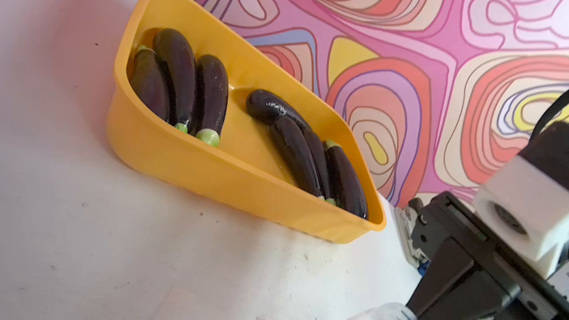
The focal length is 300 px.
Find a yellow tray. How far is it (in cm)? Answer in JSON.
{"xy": [239, 173], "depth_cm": 27.5}
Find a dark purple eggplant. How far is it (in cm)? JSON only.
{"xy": [171, 46], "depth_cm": 34.5}
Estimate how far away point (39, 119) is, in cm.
23.0
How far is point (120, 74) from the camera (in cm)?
22.1
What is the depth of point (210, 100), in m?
0.348
